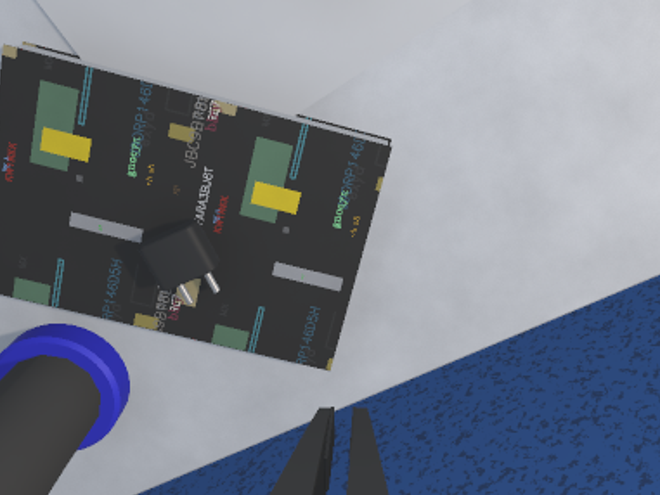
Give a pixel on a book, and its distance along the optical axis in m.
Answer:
[158, 173], 0.442 m

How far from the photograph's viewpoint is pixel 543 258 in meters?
0.47

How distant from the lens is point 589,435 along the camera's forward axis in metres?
0.70

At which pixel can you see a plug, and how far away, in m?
[181,258], 0.440 m

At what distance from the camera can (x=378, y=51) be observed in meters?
0.43

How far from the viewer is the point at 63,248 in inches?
18.25

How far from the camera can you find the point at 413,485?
76.8cm

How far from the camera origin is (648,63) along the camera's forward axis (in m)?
0.42

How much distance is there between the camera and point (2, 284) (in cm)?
47.5

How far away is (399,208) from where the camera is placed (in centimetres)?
46.4

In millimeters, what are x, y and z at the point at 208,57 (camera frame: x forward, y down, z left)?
(437, -117, 74)

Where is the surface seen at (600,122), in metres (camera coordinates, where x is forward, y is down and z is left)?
(0.435, -0.080, -0.173)
